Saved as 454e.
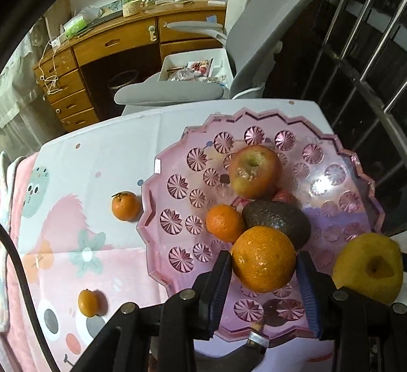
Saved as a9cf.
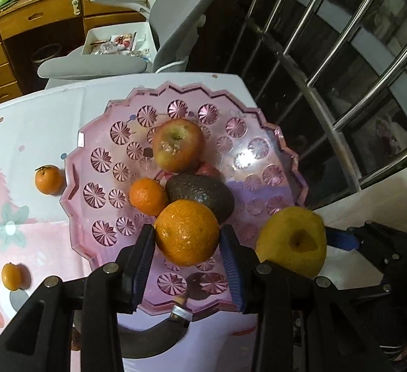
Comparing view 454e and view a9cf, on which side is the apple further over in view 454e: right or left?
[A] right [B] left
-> A
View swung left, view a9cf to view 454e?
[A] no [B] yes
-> B
